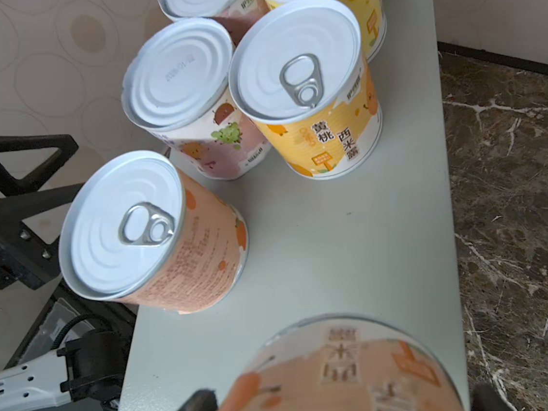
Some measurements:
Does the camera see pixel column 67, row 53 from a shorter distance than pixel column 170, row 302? no
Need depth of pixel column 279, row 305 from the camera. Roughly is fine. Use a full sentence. In this image, the depth of pixel column 279, row 305 is roughly 8 inches.
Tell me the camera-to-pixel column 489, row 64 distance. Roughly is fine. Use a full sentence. The depth of pixel column 489, row 64 is 21 inches.
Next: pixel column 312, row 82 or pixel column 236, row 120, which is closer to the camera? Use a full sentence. Of pixel column 312, row 82 and pixel column 236, row 120, nearest the camera position is pixel column 312, row 82.
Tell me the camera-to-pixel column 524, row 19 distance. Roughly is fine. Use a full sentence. The distance between the lens and pixel column 524, row 19 is 19 inches.
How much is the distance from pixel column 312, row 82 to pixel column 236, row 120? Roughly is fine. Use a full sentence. Going straight from pixel column 312, row 82 to pixel column 236, row 120 covers 2 inches.
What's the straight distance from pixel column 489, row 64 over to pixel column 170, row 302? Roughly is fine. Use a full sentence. The distance of pixel column 489, row 64 from pixel column 170, row 302 is about 25 inches.
